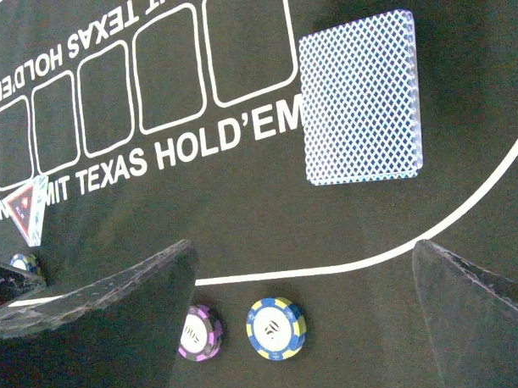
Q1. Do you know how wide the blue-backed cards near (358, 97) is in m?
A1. About 0.067 m, judging by the image.

